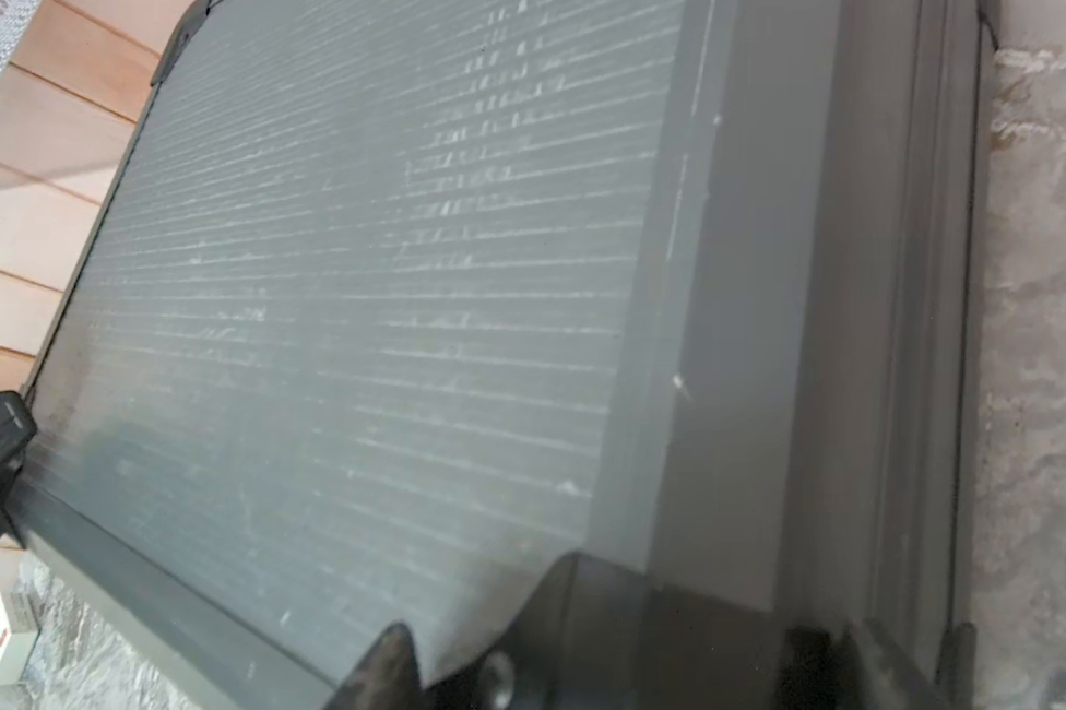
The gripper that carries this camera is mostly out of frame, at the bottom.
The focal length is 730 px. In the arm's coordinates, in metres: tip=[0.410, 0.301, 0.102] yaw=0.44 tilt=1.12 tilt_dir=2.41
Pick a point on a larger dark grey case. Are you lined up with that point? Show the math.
Larger dark grey case: at (529, 274)
Where the gripper would land if it went straight down: (640, 667)
Error right in the image: about -0.013 m
Error up in the image: about 0.052 m
Image right, in the arm's axes = (cos(yaw), sin(yaw)) = (cos(0.44), sin(0.44)) = (0.905, 0.426)
Image up, in the arm's axes = (-sin(yaw), cos(yaw)) = (-0.426, 0.905)
Move = error right * image right + error up * image up = -0.013 * (0.905, 0.426) + 0.052 * (-0.426, 0.905) = (-0.034, 0.042) m
Target = tip + move = (0.410, 0.301) + (-0.034, 0.042) = (0.376, 0.343) m
Length of the move = sqrt((-0.034)^2 + 0.042^2) = 0.054 m
Lined up (within 0.02 m)? 0.054 >= 0.02, so no
